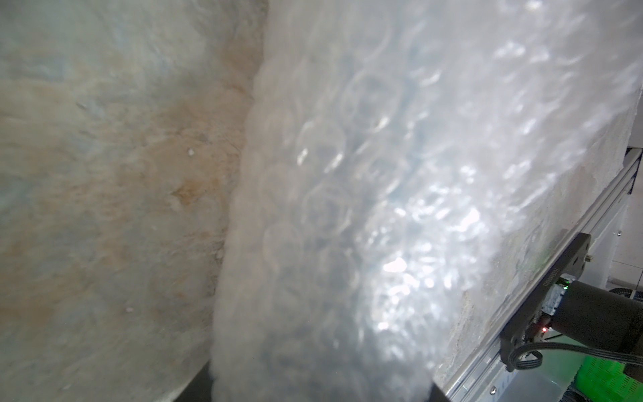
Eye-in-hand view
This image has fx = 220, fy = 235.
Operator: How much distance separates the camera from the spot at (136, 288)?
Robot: 71 millimeters
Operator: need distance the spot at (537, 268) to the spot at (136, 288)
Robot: 382 millimeters
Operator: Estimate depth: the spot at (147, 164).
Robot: 65 millimeters
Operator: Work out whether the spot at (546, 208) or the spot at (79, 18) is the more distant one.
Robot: The spot at (546, 208)
